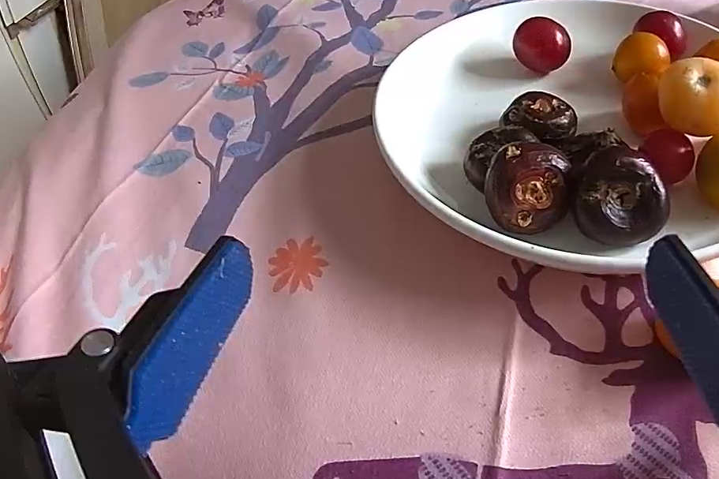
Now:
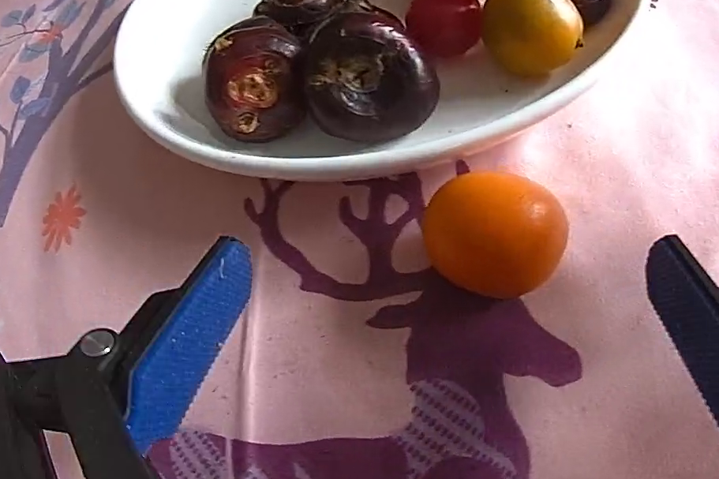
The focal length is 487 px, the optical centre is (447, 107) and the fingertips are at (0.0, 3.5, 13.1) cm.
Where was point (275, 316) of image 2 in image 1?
[529, 372]
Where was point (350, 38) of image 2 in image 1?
[621, 168]
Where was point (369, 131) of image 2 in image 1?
[617, 238]
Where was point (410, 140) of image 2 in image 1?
[641, 247]
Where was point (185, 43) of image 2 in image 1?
[431, 129]
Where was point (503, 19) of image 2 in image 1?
[717, 165]
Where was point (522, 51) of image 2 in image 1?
out of view
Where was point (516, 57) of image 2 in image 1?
out of view
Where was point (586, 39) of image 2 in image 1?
out of view
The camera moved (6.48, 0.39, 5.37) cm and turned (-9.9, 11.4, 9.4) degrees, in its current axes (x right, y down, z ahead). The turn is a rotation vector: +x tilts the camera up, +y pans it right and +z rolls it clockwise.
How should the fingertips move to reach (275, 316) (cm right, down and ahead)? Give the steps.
Same point in image 1: (529, 372)
Lens distortion: too large to triangulate
Estimated depth ≈ 13.7 cm
Right of the camera ≈ -5.4 cm
Down from the camera ≈ 6.6 cm
Offset = (right, down, depth) - fingertips = (-5.4, 6.6, 13.7) - (0.0, 3.5, 13.1) = (-5.4, 3.1, 0.6) cm
Would the fingertips close on that exact spot? no
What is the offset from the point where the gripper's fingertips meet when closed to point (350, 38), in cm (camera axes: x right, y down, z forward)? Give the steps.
Same point in image 1: (621, 168)
Lens distortion: too large to triangulate
Estimated depth ≈ 15.5 cm
Right of the camera ≈ -3.2 cm
Down from the camera ≈ -2.3 cm
Offset = (right, down, depth) - fingertips = (-3.2, -2.3, 15.5) - (0.0, 3.5, 13.1) = (-3.2, -5.8, 2.4) cm
Would the fingertips close on that exact spot? no
